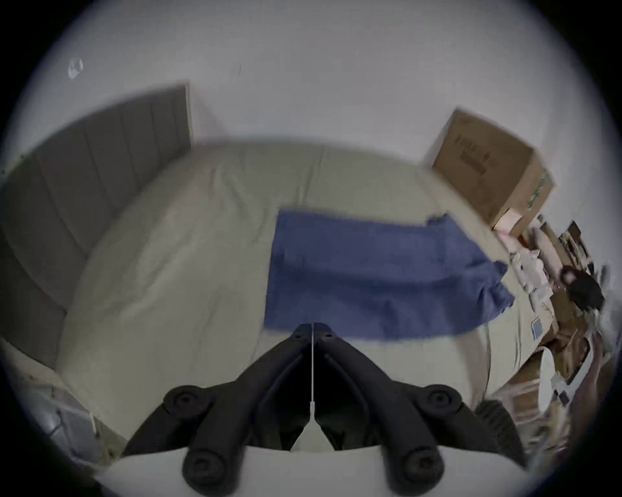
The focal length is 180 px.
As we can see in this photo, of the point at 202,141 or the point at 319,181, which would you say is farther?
the point at 202,141

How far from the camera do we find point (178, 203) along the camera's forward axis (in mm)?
388

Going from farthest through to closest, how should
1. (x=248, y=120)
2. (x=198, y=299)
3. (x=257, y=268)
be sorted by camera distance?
(x=248, y=120) > (x=257, y=268) > (x=198, y=299)

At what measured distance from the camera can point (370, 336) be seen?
0.251m

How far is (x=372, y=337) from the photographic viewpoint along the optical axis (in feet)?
0.822

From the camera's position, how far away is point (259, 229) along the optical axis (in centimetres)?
36.2

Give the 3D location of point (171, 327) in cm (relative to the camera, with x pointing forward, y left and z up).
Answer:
(21.0, 21.1, -11.8)

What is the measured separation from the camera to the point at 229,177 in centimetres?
49.2

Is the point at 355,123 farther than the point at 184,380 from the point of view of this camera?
Yes

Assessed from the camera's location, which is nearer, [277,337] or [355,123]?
[277,337]

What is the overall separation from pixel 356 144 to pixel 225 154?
70.2cm

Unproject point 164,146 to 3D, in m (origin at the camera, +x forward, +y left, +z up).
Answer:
(0.512, 0.599, 0.420)

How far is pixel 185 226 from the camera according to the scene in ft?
1.115

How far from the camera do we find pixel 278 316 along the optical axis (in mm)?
254

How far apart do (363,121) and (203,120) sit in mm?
858

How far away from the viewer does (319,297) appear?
0.934ft

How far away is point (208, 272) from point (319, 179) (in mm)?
415

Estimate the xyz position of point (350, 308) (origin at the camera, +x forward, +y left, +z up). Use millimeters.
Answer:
(279, -62, -94)

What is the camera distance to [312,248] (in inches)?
13.70

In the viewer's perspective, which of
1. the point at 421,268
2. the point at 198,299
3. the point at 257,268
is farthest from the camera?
the point at 421,268

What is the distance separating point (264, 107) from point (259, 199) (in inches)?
26.28

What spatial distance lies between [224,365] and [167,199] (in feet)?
1.482

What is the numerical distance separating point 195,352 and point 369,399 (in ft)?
0.831
